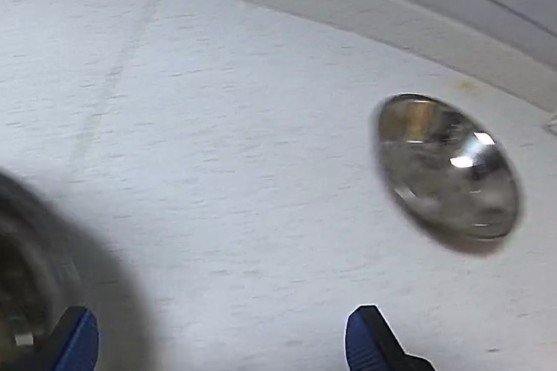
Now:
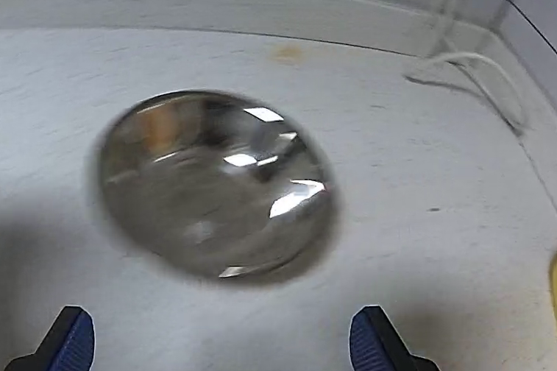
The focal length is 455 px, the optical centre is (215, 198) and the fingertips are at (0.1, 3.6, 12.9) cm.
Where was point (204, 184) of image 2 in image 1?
[428, 170]
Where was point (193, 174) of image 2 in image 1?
[418, 161]
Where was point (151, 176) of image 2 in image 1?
[399, 152]
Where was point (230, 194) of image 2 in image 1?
[446, 183]
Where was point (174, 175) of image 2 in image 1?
[407, 158]
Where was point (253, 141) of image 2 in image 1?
[469, 148]
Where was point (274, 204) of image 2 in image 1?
[480, 198]
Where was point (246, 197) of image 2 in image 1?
[458, 188]
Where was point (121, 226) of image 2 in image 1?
[386, 182]
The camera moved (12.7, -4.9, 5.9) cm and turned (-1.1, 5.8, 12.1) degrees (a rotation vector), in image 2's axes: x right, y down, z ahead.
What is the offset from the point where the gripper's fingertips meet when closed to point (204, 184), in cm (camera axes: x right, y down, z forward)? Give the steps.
Same point in image 1: (428, 170)
Lens distortion: too large to triangulate
Depth by eye ≈ 26.6 cm
Right of the camera = (x - centre x) · depth / focal length = (204 - 215) · 26.6 / 455 = -0.6 cm
Down from the camera = (y - centre y) · depth / focal length = (184 - 198) · 26.6 / 455 = -0.8 cm
Offset = (right, down, depth) - fingertips = (-0.6, -0.8, 26.6) - (0.1, 3.6, 12.9) = (-0.7, -4.4, 13.7) cm
Between the fingers? no
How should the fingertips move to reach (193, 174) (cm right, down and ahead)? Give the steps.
Same point in image 1: (418, 161)
Lens distortion: too large to triangulate
Depth by eye ≈ 26.7 cm
Right of the camera = (x - centre x) · depth / focal length = (193 - 215) · 26.7 / 455 = -1.3 cm
Down from the camera = (y - centre y) · depth / focal length = (174 - 198) · 26.7 / 455 = -1.4 cm
Offset = (right, down, depth) - fingertips = (-1.3, -1.4, 26.7) - (0.1, 3.6, 12.9) = (-1.4, -5.0, 13.8) cm
Between the fingers? no
